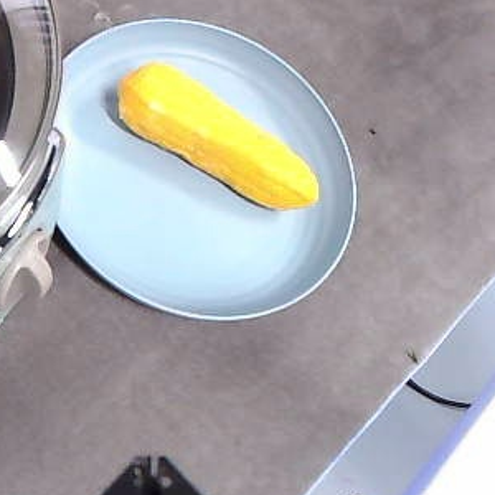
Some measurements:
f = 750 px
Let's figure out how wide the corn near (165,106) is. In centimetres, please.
Somewhere near 3.9 cm.

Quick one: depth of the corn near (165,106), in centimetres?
Its depth is about 43.0 cm.

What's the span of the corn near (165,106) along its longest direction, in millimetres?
About 134 mm.

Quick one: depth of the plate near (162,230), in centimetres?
The depth is 43.0 cm.

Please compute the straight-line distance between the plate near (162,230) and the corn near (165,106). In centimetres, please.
About 7.1 cm.

